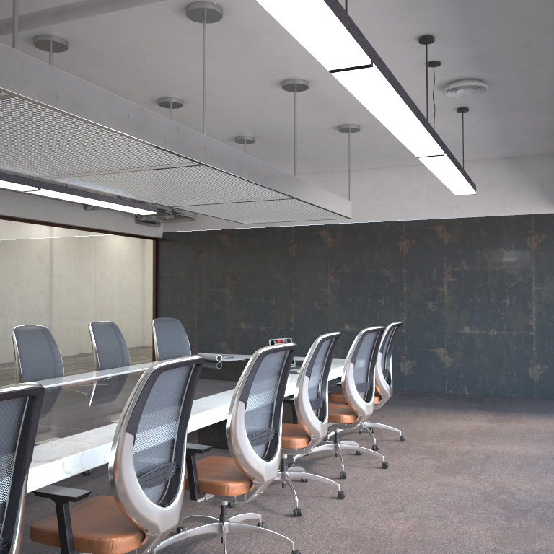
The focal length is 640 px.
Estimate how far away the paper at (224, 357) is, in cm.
670.4
